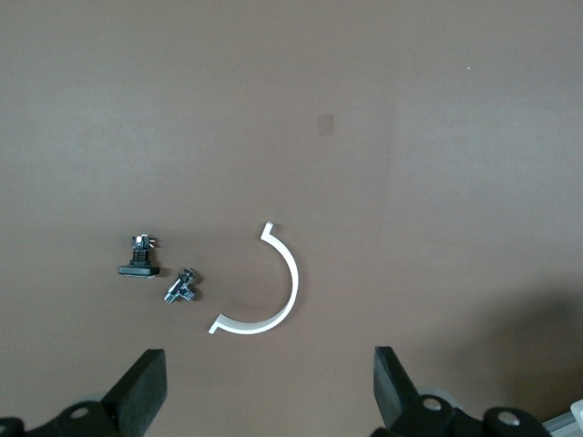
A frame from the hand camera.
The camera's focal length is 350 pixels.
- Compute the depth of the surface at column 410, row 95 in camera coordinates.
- The camera is 498mm from the surface at column 410, row 95.
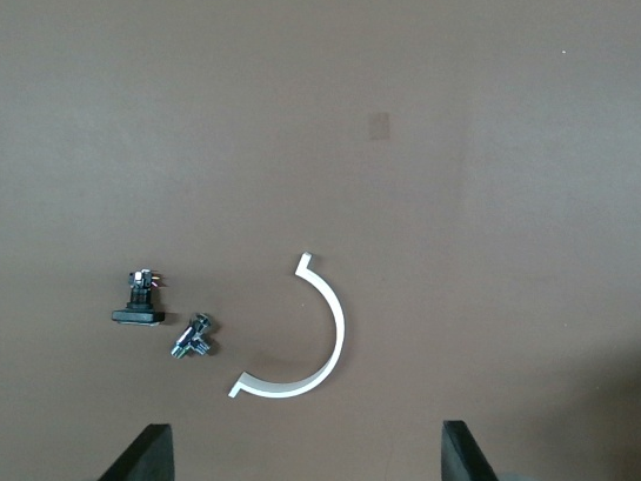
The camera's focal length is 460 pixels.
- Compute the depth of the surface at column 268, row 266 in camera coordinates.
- The camera is 538mm from the surface at column 268, row 266.
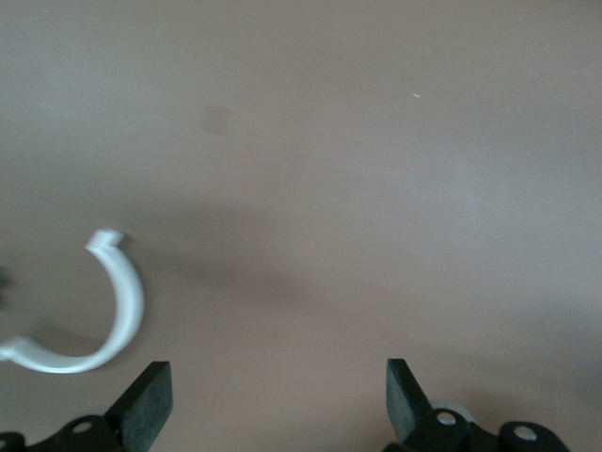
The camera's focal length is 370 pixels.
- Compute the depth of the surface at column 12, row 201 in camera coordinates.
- The camera is 403mm from the surface at column 12, row 201.
